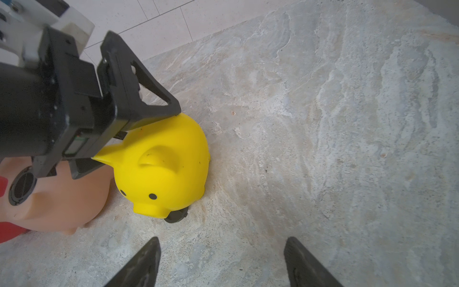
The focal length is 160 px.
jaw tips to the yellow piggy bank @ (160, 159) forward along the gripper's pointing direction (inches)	2.7
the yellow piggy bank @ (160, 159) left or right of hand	left
